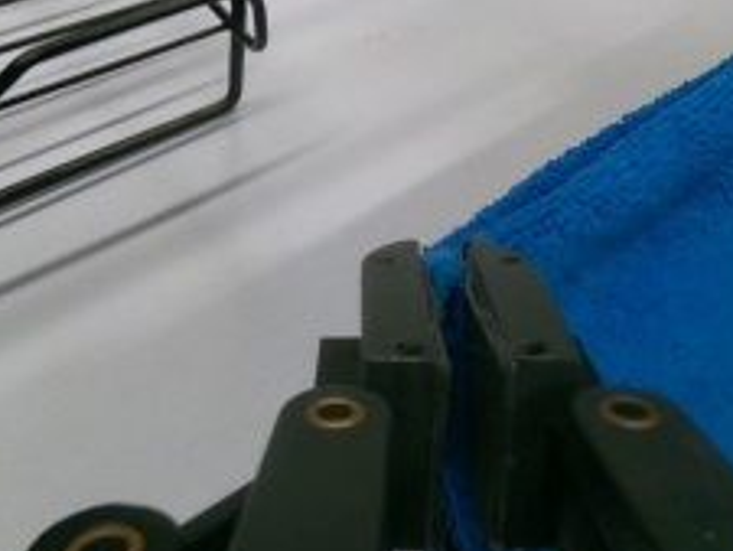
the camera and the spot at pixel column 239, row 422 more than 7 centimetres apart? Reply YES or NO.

YES

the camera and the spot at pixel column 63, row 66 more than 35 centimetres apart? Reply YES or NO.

NO

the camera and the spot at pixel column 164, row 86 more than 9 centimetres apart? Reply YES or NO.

YES

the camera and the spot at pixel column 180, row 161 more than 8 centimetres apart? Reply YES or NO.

YES

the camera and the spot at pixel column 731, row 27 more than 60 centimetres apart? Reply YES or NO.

NO

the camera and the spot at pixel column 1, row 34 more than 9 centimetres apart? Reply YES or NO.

YES

